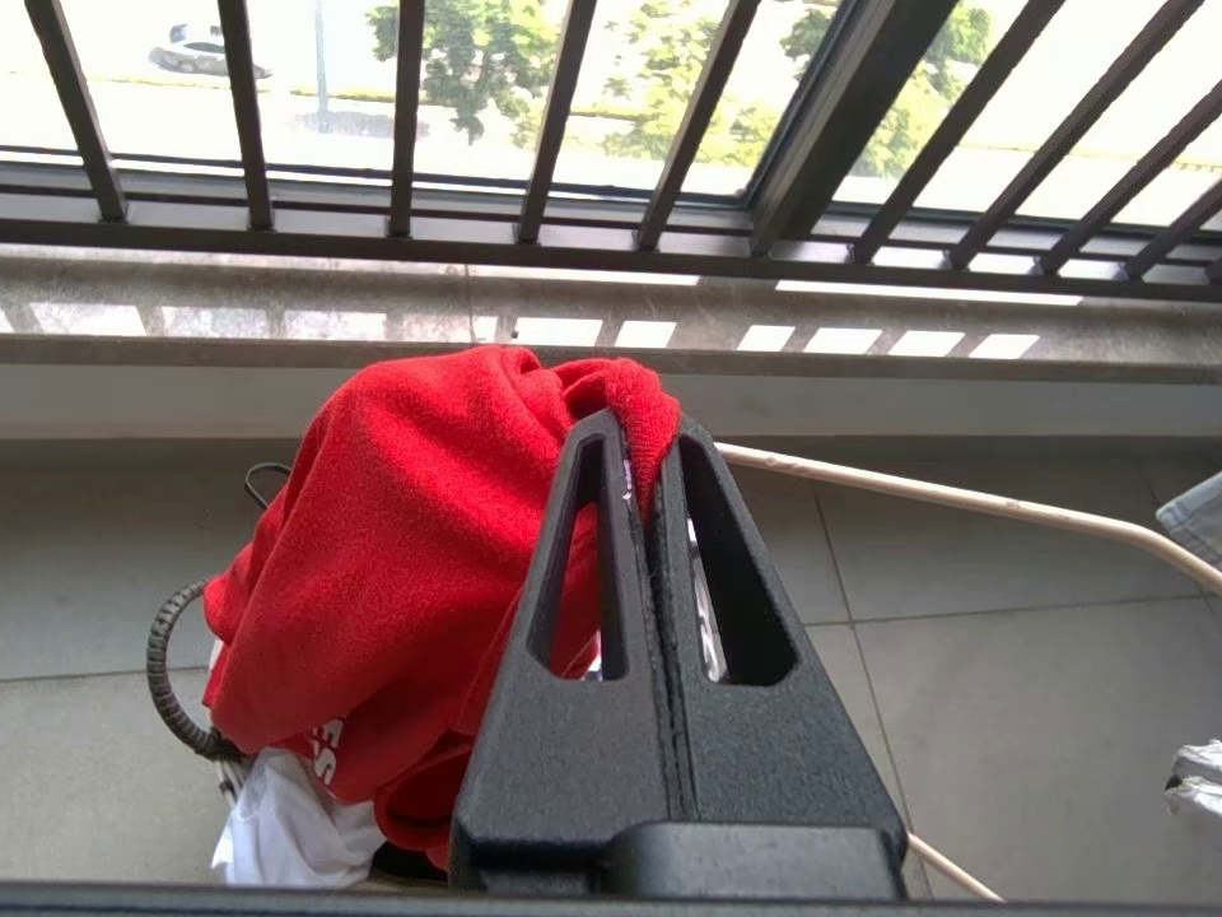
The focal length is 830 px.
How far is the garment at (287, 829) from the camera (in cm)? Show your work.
True size ≈ 9.7 cm
Edge pixels: (233, 808), (369, 863)
Apparent size = √((369 − 233)² + (863 − 808)²) = 147 px
Depth = focal length × true size / apparent size = 830 × 9.7 / 147 = 54.8 cm
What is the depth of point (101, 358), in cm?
77.0
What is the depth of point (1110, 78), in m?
0.748
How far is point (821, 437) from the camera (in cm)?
112.3
